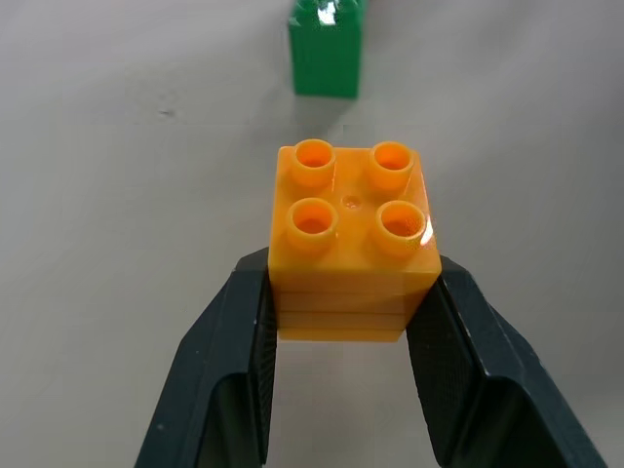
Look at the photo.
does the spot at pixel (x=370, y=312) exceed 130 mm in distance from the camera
no
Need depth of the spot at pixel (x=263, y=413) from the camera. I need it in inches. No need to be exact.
3 in
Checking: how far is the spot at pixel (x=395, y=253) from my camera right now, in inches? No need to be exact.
3 in
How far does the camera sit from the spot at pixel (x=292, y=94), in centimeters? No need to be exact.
19 cm
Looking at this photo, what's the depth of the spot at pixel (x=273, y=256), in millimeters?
74 mm
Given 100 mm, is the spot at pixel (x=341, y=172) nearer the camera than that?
yes
